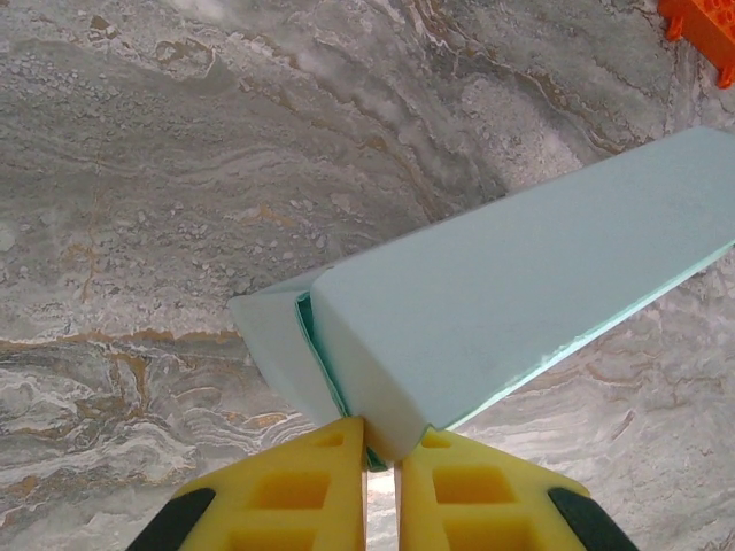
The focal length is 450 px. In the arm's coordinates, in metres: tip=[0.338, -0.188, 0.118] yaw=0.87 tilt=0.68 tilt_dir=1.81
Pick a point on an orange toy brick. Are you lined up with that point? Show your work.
Orange toy brick: pixel (705, 22)
Going straight down, the gripper lands at: (277, 385)
Offset right in the picture ≈ 0.285 m
Offset up in the picture ≈ 0.226 m
Picture right, in the arm's axes = (cos(yaw), sin(yaw)) = (cos(0.87), sin(0.87)) = (0.645, 0.764)
Picture up, in the arm's axes = (-sin(yaw), cos(yaw)) = (-0.764, 0.645)
Move = offset right * picture right + offset up * picture up = 0.285 * (0.645, 0.764) + 0.226 * (-0.764, 0.645) = (0.011, 0.364) m
Goal = tip + move = (0.338, -0.188) + (0.011, 0.364) = (0.349, 0.176) m
Distance to move = sqrt(0.011^2 + 0.364^2) = 0.364 m
Lined up (within 0.02 m)? 0.364 >= 0.02, so no
